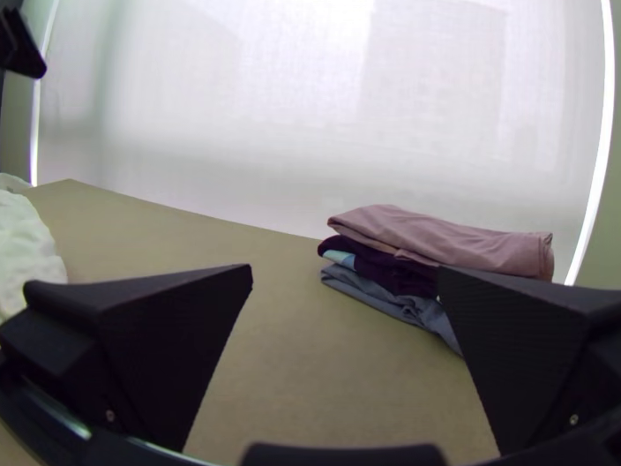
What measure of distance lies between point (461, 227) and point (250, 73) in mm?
511

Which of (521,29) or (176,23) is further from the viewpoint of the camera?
(176,23)

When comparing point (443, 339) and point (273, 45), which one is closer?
point (443, 339)

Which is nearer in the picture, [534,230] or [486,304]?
[486,304]

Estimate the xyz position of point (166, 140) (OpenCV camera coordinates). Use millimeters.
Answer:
(-360, -213, 660)

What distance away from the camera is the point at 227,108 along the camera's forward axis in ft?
1.99

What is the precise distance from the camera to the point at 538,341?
48 mm

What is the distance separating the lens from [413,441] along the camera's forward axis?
18.3cm

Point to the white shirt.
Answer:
[5, 250]

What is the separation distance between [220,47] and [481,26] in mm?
572

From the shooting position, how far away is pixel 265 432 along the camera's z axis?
0.19m

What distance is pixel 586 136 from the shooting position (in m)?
0.45

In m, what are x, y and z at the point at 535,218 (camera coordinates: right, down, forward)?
(0.490, -0.018, 0.531)

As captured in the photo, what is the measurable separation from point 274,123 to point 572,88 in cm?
67.9

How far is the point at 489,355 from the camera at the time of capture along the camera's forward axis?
6.8 centimetres

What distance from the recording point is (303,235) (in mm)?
633

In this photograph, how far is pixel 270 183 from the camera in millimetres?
630

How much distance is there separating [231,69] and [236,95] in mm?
64
